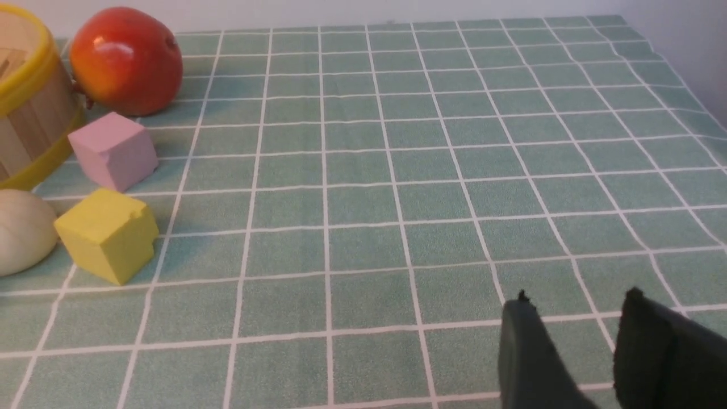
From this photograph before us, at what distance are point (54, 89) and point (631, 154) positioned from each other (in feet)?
1.355

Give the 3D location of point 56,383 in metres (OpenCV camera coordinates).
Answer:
(-0.150, 0.080, 0.243)

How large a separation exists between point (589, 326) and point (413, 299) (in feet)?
0.302

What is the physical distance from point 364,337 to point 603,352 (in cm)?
12.0

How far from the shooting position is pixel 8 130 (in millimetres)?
321

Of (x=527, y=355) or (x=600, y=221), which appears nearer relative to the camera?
(x=527, y=355)

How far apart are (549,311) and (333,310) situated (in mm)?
116

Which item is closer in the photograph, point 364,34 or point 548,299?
point 548,299

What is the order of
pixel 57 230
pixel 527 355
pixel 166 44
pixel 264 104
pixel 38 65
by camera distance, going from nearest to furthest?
pixel 527 355 < pixel 57 230 < pixel 38 65 < pixel 166 44 < pixel 264 104

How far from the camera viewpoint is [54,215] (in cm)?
30.1

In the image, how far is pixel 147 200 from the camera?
13.34 inches

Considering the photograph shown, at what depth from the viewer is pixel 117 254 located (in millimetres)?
277

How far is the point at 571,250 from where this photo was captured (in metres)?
0.311

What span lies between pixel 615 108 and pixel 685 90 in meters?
0.080

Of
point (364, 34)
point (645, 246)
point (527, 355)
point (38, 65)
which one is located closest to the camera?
point (527, 355)

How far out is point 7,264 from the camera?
0.917 feet

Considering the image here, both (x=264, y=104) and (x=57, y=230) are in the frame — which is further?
(x=264, y=104)

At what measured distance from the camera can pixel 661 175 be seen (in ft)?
1.199

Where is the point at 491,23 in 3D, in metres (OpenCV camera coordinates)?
(0.126, -0.206, 0.557)

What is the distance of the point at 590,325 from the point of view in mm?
271

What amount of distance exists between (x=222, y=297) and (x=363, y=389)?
0.095m

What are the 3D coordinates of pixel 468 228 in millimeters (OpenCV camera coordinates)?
(59, 9, 323)

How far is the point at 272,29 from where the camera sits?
1.775 ft
